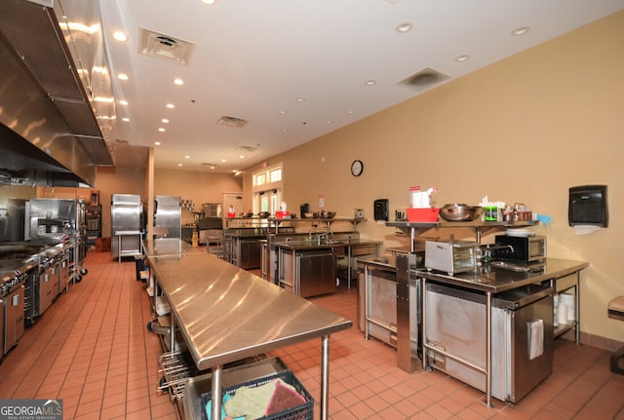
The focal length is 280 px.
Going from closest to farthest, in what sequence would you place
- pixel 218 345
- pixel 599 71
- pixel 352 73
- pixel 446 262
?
1. pixel 218 345
2. pixel 446 262
3. pixel 599 71
4. pixel 352 73

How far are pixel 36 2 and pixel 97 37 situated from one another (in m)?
1.52

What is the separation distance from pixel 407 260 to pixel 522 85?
2.73 meters

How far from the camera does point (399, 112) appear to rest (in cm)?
491

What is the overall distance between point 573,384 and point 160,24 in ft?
16.0

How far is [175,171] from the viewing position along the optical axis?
12148 millimetres

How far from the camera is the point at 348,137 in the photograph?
6.08 meters

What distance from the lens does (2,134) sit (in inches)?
92.8

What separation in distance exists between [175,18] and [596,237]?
471cm

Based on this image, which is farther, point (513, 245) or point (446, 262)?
point (513, 245)

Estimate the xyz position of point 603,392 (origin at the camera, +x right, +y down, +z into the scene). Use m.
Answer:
(2.18, 1.36, 2.10)

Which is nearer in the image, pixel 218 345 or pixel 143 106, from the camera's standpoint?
pixel 218 345

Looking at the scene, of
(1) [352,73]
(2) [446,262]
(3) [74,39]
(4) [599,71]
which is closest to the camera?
(3) [74,39]

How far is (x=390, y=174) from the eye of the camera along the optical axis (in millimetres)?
5090

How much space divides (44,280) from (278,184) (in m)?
6.25

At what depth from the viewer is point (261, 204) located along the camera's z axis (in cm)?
1088

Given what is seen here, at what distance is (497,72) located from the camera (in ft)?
11.7

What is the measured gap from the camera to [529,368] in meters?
2.04

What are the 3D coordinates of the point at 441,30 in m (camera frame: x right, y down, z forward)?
(1.35, -1.88, 2.94)

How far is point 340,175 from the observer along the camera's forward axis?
20.8 feet

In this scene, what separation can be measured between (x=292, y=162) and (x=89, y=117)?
5824 millimetres

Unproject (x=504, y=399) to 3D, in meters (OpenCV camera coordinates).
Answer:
(1.34, 1.32, 1.96)

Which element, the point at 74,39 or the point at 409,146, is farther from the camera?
the point at 409,146
